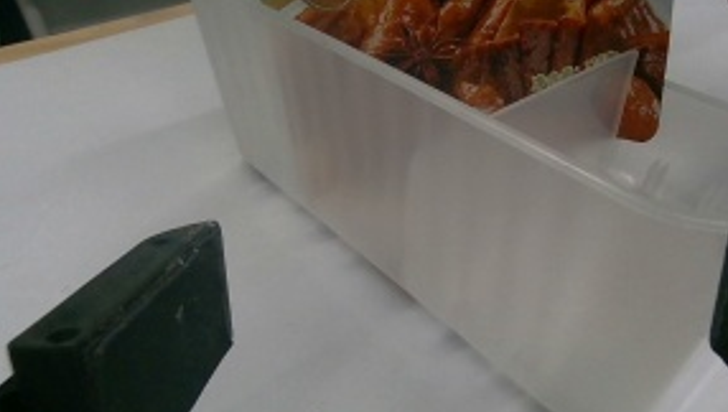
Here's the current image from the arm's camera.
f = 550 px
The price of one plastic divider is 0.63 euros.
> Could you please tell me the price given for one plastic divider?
The price given is 0.63 euros.
> Could you estimate how far the tub at pixel (x=487, y=217) is from the camera (cm)? Just the number.
15
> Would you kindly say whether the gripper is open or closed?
The gripper is open.
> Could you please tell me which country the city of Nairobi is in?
Nairobi is in Kenya.
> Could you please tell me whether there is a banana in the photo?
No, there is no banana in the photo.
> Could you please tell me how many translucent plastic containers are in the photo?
Just one.
